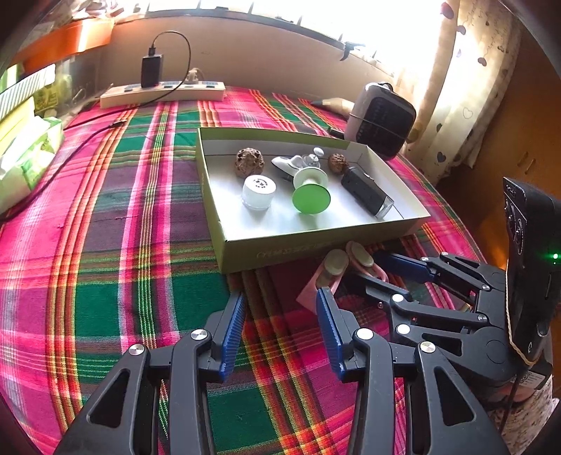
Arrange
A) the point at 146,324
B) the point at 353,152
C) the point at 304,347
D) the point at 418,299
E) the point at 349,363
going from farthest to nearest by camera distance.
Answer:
1. the point at 353,152
2. the point at 418,299
3. the point at 304,347
4. the point at 146,324
5. the point at 349,363

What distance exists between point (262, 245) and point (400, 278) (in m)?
0.146

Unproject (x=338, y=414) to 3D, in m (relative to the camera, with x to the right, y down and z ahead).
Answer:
(0.036, 0.111, 0.098)

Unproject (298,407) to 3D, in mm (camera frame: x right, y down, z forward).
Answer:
(11, 99, 97)

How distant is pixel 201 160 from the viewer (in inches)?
6.41

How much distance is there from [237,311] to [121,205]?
137mm

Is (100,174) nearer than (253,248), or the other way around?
(253,248)

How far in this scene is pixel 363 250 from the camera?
161mm

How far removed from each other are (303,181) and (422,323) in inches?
6.03

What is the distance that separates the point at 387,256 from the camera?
0.171 meters

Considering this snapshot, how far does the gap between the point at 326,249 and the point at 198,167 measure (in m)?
0.139

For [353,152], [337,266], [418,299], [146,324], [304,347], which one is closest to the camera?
[146,324]

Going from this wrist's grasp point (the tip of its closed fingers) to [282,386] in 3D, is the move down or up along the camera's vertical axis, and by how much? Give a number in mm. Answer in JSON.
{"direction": "down", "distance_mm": 52}

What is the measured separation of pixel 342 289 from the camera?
0.523 ft

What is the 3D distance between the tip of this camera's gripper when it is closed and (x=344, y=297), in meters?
0.056

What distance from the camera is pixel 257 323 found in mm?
125

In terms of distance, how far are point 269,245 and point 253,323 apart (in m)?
0.050

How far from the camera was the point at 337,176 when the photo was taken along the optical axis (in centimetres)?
26.2

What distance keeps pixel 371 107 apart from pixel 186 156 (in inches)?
11.51

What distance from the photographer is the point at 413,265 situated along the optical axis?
15.2 centimetres

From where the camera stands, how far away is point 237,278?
0.462ft

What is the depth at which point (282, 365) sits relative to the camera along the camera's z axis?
0.370 feet

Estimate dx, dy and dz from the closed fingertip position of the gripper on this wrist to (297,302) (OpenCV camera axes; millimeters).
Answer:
(12, 9, 12)

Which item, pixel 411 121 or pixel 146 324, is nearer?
pixel 146 324

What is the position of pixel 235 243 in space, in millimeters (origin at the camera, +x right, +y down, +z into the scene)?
(-24, 3, 114)

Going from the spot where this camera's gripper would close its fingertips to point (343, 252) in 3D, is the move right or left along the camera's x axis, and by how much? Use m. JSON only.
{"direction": "right", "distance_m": 0.047}
